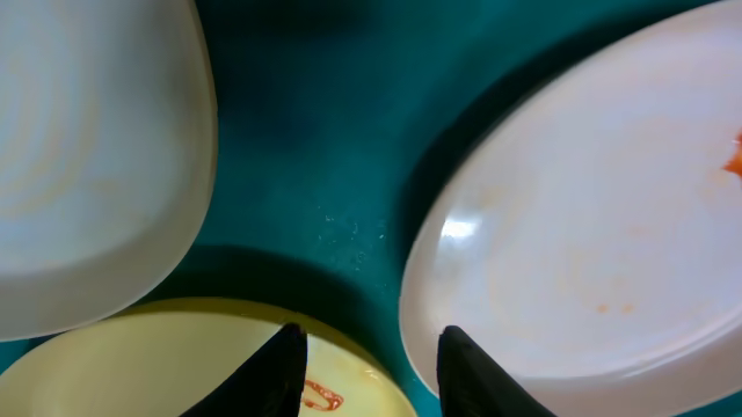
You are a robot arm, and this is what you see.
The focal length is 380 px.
lateral move to align with the yellow-green plate located at (152, 365) ... left by 9.4 centimetres
gripper line-up move for the white plate located at (591, 233) ... right by 8.5 centimetres; up by 0.0 centimetres
forward TCP travel left to the white plate located at (591, 233) ... 5.5 centimetres
remaining fingertip advance to the yellow-green plate located at (152, 365) ... 4.4 centimetres
wrist frame vert delta from the gripper axis to the yellow-green plate located at (152, 365) ... down by 5.9 centimetres
